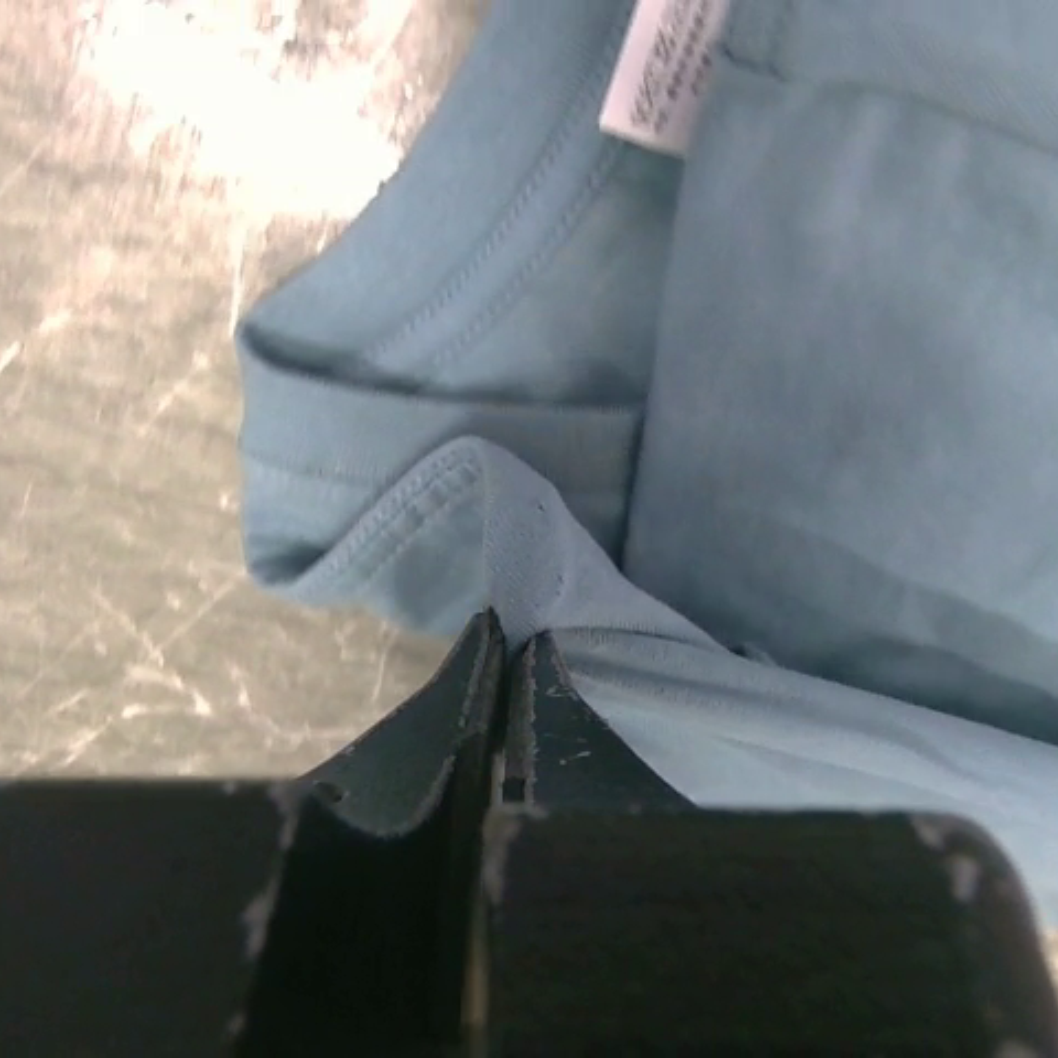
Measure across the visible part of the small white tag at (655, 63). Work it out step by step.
Physical span ≈ 1.4 cm
Edge pixels: (623, 52), (706, 80)
Span in pixels = √((706 - 623)² + (80 - 52)²) = 88 px
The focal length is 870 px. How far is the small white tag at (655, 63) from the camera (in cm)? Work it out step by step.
Distance = focal length × physical span / span in pixels = 870 × 1.4 / 88 = 13.8 cm
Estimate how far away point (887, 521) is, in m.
0.186
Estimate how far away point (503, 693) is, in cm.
11.5
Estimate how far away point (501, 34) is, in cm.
13.1
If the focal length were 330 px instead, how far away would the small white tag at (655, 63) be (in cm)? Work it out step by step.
Distance = focal length × physical span / span in pixels = 330 × 1.4 / 88 = 5.2 cm
